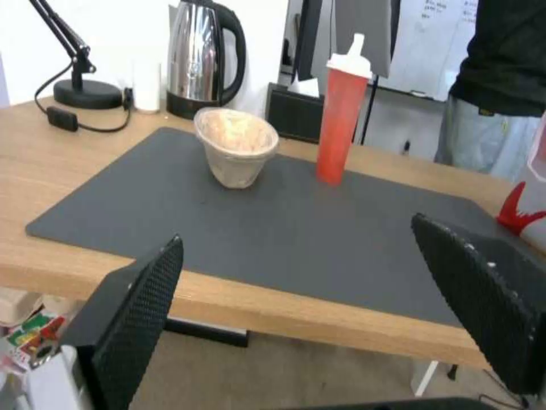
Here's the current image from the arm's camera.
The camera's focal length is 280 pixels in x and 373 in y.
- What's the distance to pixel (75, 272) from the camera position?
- about 28.2 centimetres
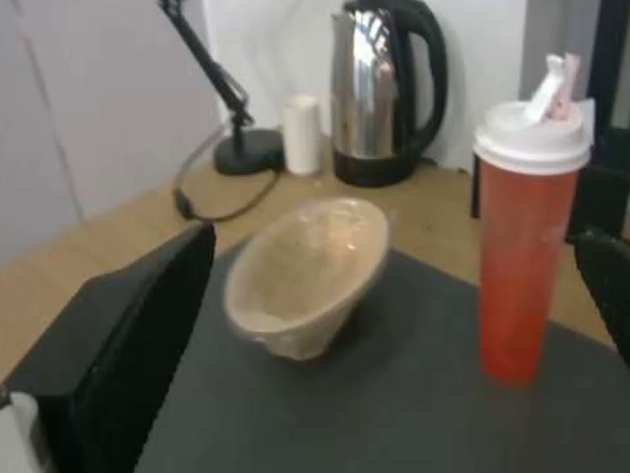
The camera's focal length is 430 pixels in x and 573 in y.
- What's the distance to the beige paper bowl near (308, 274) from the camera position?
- about 52.2 centimetres
